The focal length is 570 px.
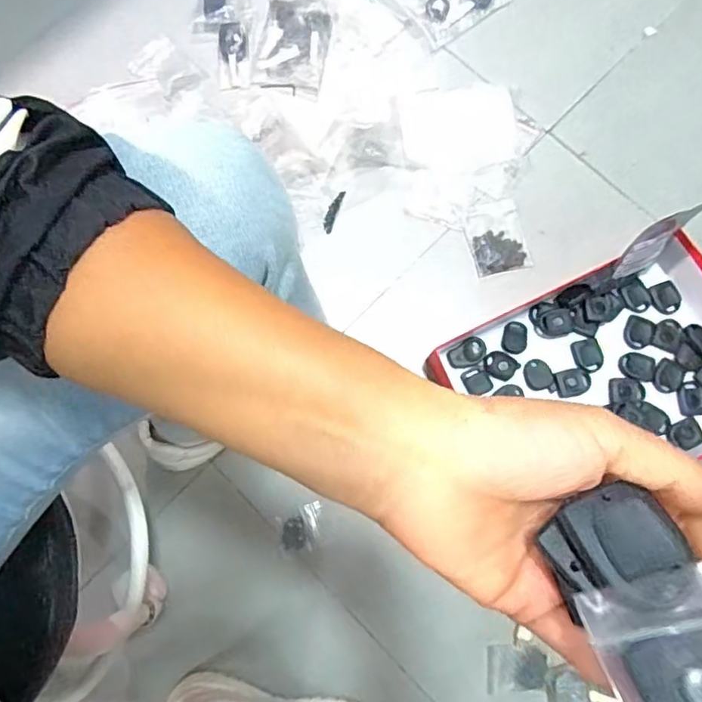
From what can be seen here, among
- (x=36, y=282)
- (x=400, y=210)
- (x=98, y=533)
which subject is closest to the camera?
(x=36, y=282)

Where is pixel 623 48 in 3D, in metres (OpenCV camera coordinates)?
(0.362, -0.403, 0.768)

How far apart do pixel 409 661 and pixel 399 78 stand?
70.4 cm

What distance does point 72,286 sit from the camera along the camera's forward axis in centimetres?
18.1

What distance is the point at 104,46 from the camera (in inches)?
31.43

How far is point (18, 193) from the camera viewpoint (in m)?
0.175

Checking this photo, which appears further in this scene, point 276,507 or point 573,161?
point 573,161

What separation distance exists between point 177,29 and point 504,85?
17.17 inches

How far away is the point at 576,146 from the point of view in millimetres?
741

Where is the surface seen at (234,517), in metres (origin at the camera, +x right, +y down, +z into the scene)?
(-0.135, 0.192, 0.651)

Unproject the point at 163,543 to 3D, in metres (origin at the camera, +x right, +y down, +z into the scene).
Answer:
(-0.215, 0.220, 0.641)

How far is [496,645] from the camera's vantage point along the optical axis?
24.51 inches

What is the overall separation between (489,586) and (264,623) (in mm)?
508

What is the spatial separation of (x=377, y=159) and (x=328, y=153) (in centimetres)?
6.6

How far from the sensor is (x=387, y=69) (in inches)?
29.30

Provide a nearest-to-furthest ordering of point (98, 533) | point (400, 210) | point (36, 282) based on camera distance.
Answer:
1. point (36, 282)
2. point (98, 533)
3. point (400, 210)

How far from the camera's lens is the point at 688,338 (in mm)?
684

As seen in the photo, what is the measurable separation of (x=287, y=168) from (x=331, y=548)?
46.4cm

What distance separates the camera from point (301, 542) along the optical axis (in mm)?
639

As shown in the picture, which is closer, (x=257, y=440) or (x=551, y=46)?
(x=257, y=440)

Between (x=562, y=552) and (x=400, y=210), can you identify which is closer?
(x=562, y=552)

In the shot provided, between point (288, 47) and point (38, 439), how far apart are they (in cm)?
65.0

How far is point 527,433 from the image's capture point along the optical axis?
18.1 centimetres
